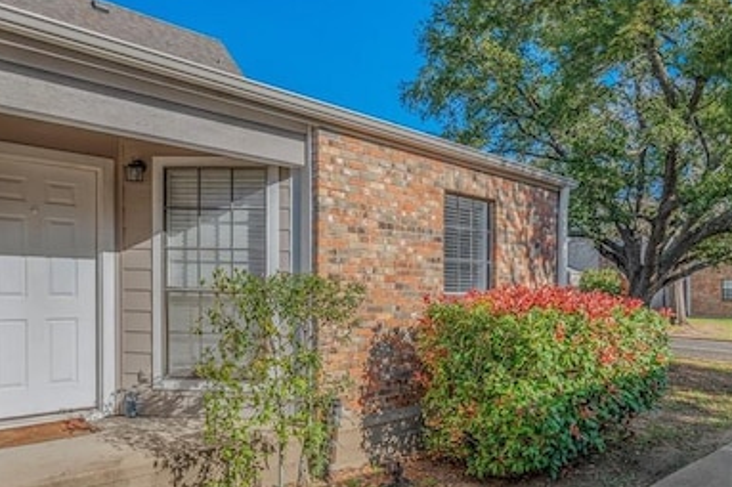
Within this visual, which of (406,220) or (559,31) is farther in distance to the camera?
(559,31)

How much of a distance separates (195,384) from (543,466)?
3.01 metres

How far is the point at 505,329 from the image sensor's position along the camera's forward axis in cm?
466

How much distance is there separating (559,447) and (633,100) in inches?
298

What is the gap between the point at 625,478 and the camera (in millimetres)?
4818

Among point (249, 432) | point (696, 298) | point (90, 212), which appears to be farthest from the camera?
point (696, 298)

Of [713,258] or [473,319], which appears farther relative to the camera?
[713,258]

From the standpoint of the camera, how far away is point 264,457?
431cm

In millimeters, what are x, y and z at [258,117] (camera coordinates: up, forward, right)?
(1009, 4795, -858)

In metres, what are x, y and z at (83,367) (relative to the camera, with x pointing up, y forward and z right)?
(-1.09, 5.05, -2.46)

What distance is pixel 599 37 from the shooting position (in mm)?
8362

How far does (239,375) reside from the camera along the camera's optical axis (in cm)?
410

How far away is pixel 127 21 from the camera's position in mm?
8285

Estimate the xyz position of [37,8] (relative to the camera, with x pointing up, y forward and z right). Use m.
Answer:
(2.70, 7.02, -3.80)

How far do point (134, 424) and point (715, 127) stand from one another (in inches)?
343

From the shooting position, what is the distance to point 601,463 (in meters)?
5.16

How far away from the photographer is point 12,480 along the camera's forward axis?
3.40 meters

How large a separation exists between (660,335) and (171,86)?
196 inches

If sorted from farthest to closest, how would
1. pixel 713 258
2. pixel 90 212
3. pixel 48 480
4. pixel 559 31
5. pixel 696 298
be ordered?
pixel 696 298
pixel 713 258
pixel 559 31
pixel 90 212
pixel 48 480

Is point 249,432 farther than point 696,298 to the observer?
No

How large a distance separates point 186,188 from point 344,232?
1.47 metres

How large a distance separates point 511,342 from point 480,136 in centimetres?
720

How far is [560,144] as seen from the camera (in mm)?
10517
